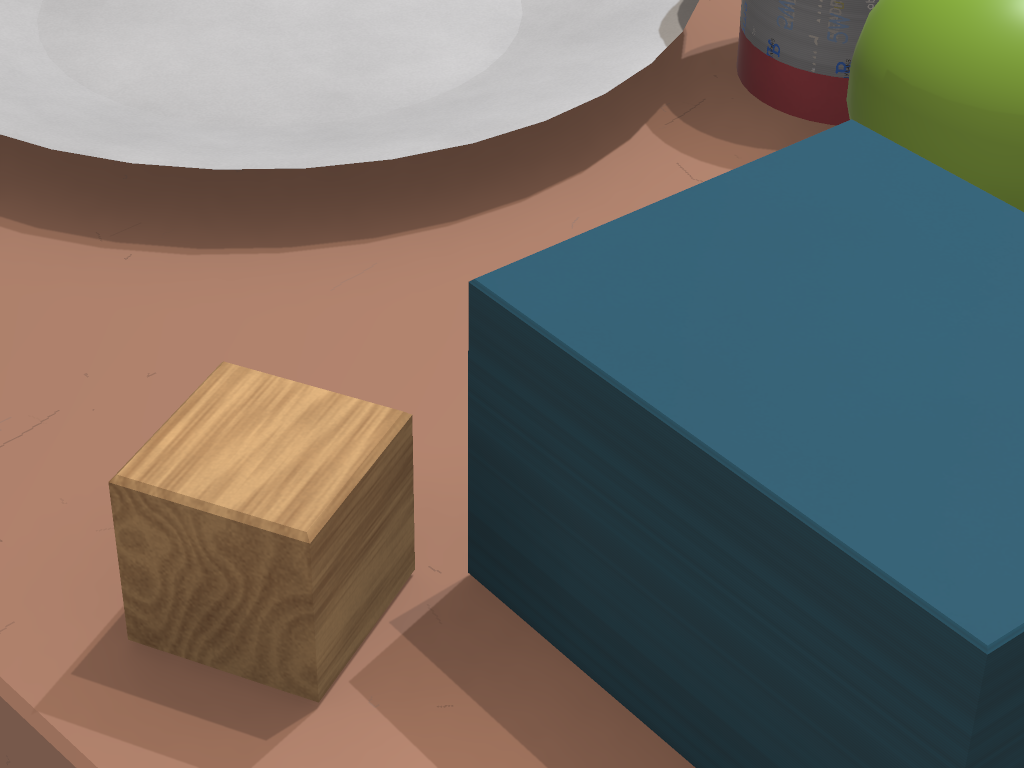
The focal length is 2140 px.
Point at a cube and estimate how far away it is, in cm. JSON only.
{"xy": [266, 528], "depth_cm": 38.8}
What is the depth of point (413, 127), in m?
0.568
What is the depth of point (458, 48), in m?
0.621
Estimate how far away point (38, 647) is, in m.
0.422
